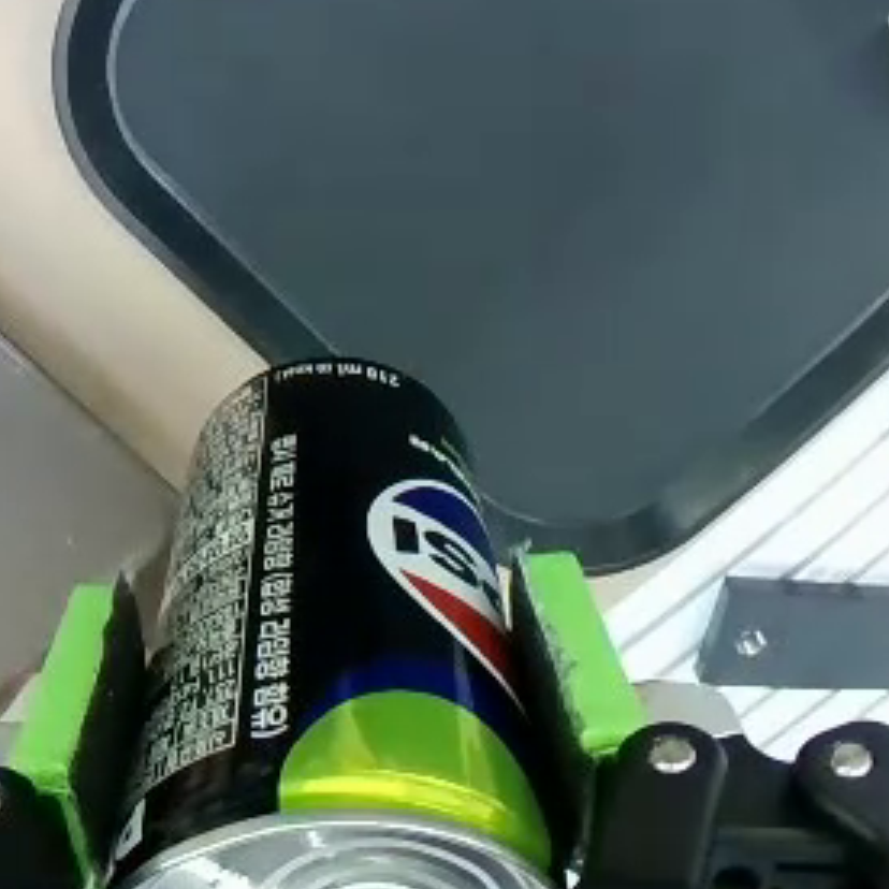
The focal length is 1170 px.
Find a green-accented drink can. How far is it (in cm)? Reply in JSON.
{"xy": [333, 848], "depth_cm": 9.3}
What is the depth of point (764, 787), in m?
0.092
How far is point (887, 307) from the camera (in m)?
0.354
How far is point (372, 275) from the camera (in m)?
0.361
